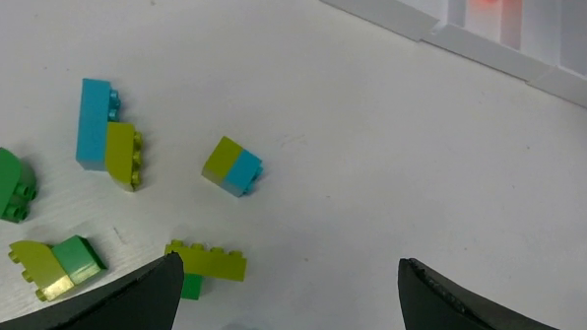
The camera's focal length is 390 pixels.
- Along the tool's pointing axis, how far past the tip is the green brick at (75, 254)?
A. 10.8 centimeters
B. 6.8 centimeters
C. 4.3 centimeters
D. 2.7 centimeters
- B
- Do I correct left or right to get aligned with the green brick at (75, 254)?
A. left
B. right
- A
